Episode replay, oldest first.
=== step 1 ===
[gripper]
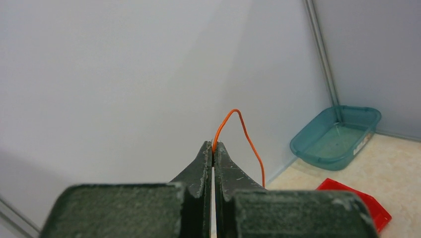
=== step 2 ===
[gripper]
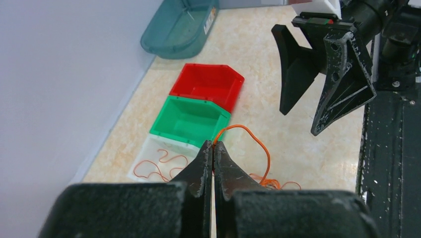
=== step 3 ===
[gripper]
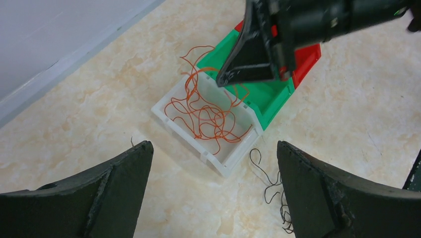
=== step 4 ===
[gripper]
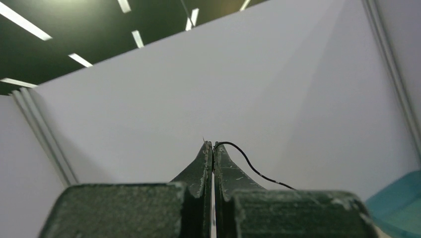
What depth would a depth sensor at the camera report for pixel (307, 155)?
790 mm

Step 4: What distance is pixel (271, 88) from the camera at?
760 mm

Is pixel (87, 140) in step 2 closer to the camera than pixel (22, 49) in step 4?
yes

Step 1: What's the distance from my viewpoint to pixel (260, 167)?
910 mm

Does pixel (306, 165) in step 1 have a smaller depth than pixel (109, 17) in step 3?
no

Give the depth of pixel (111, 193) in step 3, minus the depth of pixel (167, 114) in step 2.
-501 mm

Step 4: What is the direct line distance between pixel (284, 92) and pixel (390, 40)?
468 mm

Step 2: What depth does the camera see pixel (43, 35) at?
533 mm

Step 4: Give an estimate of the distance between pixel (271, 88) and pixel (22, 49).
2897 mm

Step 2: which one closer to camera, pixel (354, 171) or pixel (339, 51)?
pixel (339, 51)

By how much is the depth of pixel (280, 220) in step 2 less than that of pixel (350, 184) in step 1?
708 mm

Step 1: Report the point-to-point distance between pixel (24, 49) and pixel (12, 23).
57 mm

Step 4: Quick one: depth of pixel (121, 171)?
683 mm

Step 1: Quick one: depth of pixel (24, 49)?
500 mm

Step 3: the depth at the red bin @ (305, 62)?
470 mm

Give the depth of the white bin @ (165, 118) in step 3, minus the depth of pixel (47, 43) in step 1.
-143 mm

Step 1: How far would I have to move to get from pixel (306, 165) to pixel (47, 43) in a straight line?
969 mm

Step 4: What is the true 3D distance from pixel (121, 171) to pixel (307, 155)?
650 mm

